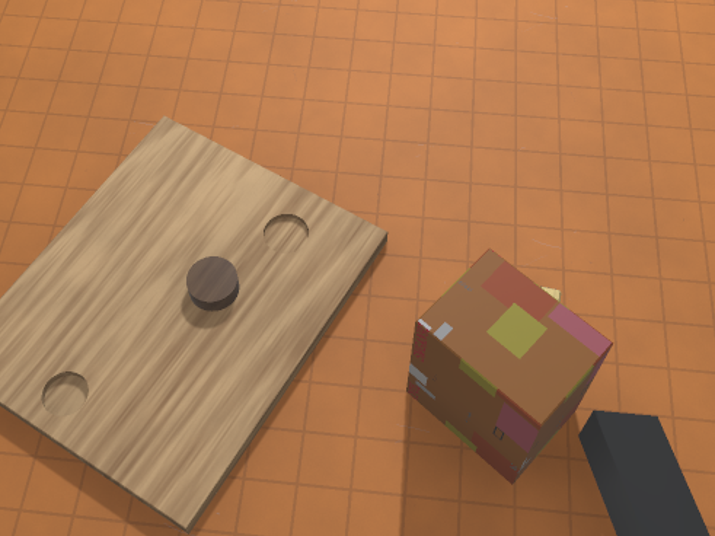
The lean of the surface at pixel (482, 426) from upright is 0°.
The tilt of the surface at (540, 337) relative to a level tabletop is 0°.
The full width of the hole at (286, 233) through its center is 2.9 cm.
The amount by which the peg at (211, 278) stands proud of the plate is 1.2 cm.
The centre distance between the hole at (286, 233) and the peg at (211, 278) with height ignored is 5.7 cm.
